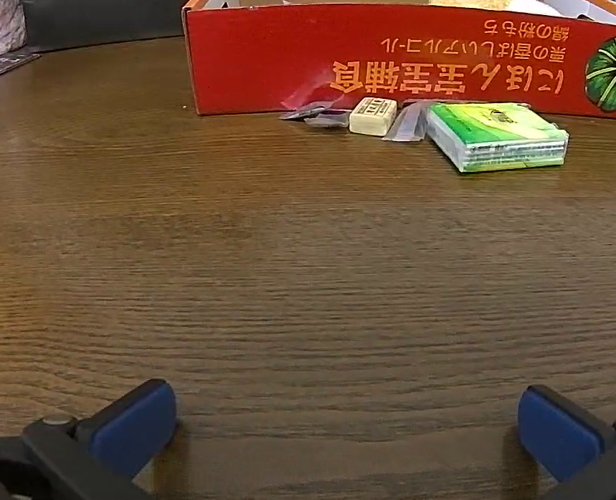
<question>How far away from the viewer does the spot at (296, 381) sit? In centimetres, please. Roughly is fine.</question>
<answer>17 centimetres</answer>
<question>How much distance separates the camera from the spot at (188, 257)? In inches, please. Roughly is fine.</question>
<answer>9 inches</answer>
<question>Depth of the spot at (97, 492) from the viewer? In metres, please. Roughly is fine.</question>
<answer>0.07 metres</answer>
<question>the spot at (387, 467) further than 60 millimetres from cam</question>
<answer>Yep</answer>
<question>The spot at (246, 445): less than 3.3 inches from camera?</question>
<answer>Nope</answer>
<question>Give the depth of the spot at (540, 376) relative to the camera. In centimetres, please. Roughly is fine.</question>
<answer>16 centimetres</answer>
